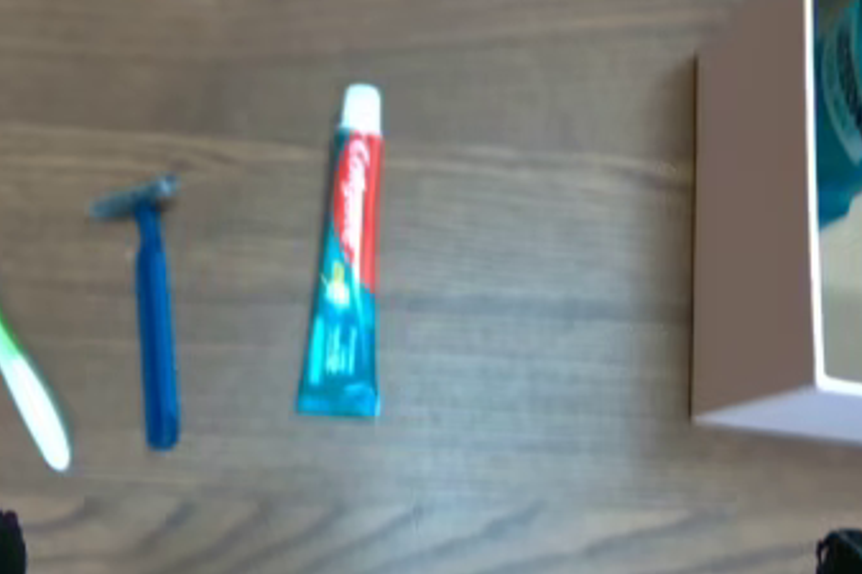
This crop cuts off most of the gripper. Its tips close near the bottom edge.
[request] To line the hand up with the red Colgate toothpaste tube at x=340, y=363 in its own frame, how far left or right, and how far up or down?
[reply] 30 mm left, then 116 mm down.
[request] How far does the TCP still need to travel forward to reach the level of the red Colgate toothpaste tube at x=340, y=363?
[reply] 221 mm.
